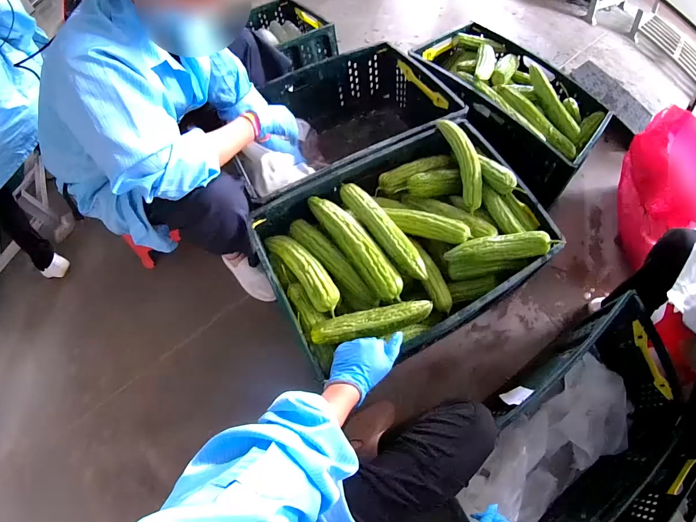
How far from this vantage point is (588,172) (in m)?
1.07

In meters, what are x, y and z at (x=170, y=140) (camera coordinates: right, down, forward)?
(-0.283, -0.200, 0.497)

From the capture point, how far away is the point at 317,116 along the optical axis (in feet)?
3.52

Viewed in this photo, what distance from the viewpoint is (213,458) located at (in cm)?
34.8

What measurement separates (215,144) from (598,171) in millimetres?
1316

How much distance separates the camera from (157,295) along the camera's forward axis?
99.6 cm

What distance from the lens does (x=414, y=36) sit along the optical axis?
144.4 centimetres

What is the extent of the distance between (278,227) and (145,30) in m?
0.50

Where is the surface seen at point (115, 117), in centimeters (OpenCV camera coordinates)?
(-31.7, -20.7, 38.4)

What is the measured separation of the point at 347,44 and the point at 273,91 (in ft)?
2.40

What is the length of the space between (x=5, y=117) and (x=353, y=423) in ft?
4.32

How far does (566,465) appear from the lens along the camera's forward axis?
2.277ft

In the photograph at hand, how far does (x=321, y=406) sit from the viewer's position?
1.340 ft

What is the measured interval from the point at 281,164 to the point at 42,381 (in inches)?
47.04

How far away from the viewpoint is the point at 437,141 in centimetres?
80.5

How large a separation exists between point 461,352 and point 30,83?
4.866 feet

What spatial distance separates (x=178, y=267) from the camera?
1.02 meters

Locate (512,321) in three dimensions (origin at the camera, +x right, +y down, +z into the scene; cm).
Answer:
(46.1, 16.2, 88.7)
